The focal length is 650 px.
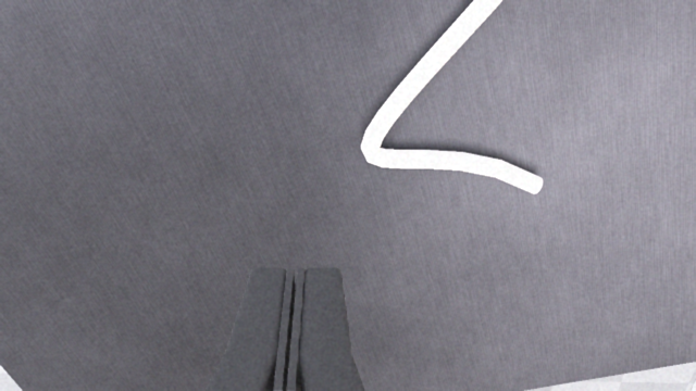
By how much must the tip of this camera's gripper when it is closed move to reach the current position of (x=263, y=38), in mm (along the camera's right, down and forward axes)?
(-16, -66, 78)

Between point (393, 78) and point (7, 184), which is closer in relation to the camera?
point (393, 78)

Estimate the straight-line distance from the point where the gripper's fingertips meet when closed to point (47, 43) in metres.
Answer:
0.133

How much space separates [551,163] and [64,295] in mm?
195

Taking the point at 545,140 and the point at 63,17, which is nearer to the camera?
the point at 63,17

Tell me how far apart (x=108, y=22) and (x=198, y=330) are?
13.3cm

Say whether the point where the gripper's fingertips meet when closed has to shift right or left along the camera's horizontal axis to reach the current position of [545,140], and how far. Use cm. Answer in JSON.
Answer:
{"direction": "right", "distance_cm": 7.6}

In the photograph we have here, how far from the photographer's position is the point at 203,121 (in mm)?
214

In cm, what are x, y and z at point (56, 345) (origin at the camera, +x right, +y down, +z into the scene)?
(-12.5, 6.5, 27.7)

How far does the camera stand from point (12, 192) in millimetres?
232

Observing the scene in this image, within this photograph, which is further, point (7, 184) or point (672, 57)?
point (7, 184)

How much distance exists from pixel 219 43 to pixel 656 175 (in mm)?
154

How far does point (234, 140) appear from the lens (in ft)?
0.717

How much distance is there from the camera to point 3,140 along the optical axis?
0.220 meters

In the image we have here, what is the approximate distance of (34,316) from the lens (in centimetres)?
26.8

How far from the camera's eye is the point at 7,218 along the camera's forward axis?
23.9cm

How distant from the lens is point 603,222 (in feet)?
0.773

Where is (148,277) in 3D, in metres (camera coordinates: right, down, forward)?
(-0.079, 0.032, 0.254)

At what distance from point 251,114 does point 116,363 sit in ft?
0.462

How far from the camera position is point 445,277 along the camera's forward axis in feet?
0.826

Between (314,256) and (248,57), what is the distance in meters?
0.083

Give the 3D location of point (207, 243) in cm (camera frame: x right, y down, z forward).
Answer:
(-5.3, 1.8, 24.4)

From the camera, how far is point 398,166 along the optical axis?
0.217m

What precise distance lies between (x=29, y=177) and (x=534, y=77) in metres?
0.176
